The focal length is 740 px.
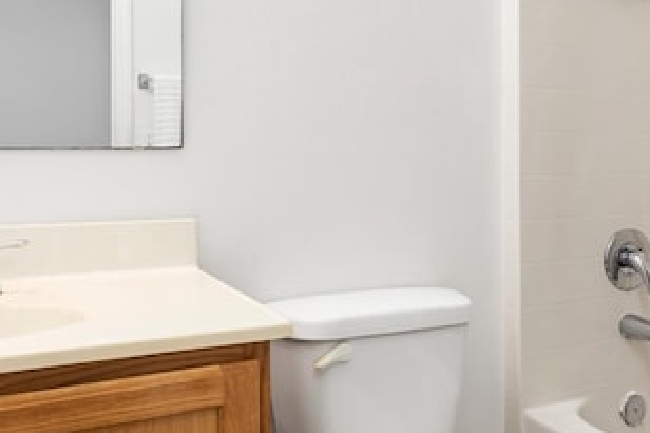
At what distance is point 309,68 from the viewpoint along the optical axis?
1562mm

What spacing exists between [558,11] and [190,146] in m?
0.96

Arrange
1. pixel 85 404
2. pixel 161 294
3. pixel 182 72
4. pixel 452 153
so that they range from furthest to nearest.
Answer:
pixel 452 153, pixel 182 72, pixel 161 294, pixel 85 404

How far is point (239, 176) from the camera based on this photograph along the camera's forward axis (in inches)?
59.5

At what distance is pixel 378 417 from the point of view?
56.7 inches

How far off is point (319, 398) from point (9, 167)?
2.28 ft

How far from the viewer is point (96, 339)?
950mm

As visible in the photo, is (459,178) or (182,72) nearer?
(182,72)

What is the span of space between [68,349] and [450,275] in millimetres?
1031

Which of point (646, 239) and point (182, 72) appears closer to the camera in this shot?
point (182, 72)

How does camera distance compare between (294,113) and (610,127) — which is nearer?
(294,113)

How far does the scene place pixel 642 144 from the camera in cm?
196

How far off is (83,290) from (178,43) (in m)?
0.50

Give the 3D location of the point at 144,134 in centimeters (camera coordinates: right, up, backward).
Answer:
(-34, 16, -142)

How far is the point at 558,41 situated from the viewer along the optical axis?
1.78 m

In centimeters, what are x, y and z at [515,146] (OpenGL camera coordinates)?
(46, 17, -175)

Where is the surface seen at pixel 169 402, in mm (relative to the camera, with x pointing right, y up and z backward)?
(-194, -231, -963)

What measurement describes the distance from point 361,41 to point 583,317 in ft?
2.92

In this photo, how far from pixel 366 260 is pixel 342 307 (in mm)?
204

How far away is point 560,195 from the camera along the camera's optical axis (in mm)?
1814

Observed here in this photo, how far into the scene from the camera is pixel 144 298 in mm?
1196

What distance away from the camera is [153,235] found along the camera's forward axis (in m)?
1.41

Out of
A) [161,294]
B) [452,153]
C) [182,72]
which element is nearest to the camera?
[161,294]
